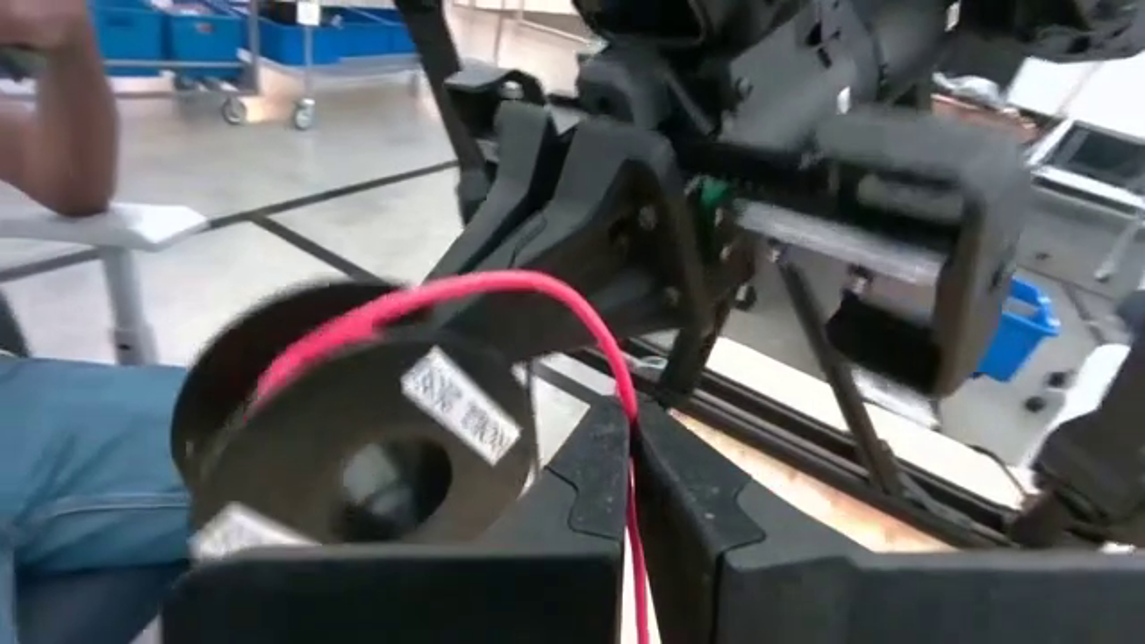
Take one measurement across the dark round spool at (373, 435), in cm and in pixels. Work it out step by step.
Real size ≈ 6.2 cm
Edge pixels: (219, 438), (536, 433)
Size in the image = √((536 − 219)² + (438 − 433)²) = 317 px
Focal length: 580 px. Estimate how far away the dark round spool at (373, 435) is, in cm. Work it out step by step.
Depth = focal length × real size ÷ size in the image = 580 × 6.2 ÷ 317 = 11.3 cm
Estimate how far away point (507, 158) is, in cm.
16.0
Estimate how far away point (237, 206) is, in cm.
228.4
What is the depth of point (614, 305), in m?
0.151
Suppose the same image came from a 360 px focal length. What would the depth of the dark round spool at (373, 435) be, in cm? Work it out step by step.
Depth = focal length × real size ÷ size in the image = 360 × 6.2 ÷ 317 = 7.0 cm
